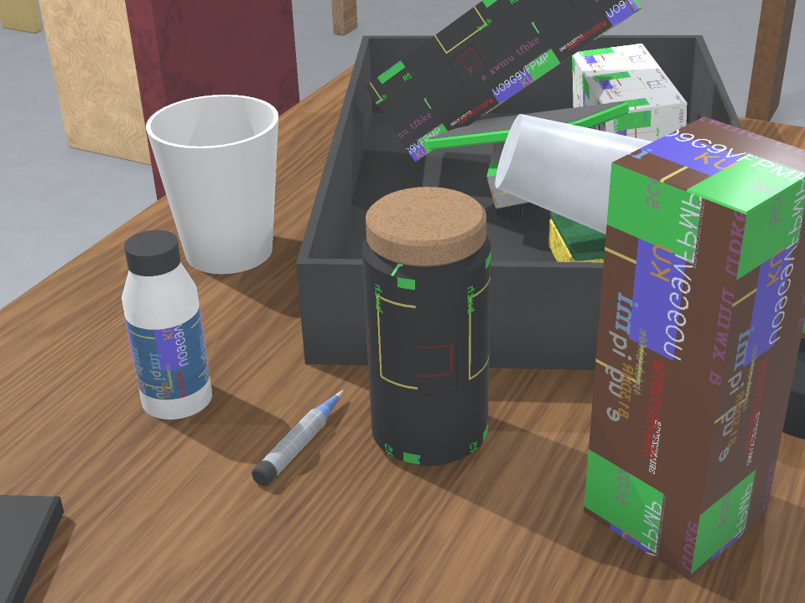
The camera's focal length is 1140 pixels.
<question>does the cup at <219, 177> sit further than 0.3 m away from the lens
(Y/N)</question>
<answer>Y.</answer>
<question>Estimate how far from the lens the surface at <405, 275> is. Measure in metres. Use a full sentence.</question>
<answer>The distance from the camera to the surface at <405, 275> is 0.569 m.</answer>
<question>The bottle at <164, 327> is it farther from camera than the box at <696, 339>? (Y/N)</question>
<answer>Y.</answer>
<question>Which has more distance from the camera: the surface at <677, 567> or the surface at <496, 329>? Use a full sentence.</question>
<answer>Comparing the surface at <677, 567> and the surface at <496, 329>, the more distant object is the surface at <496, 329>.</answer>
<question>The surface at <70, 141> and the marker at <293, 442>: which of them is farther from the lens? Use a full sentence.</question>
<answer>Between the surface at <70, 141> and the marker at <293, 442>, the greater distance from the camera belongs to the surface at <70, 141>.</answer>
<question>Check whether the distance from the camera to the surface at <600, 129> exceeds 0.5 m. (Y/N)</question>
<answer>Y.</answer>
